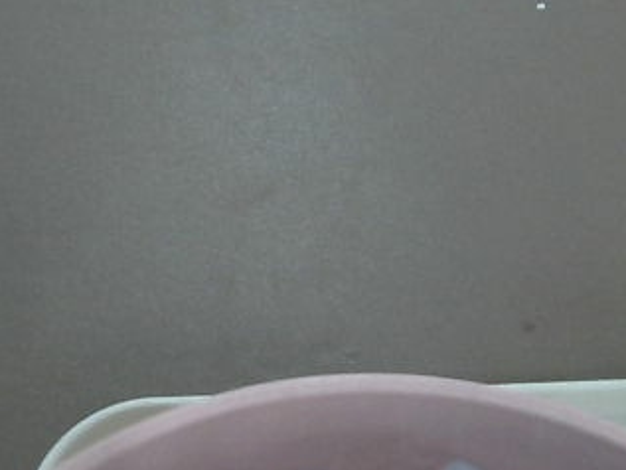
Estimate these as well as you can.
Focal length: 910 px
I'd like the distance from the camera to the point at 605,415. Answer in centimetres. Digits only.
27.4

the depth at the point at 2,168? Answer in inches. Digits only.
11.1

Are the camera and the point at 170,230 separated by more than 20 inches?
No

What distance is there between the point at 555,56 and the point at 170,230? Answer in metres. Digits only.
0.151

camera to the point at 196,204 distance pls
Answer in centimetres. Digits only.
28.7

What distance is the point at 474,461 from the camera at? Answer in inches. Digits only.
7.1

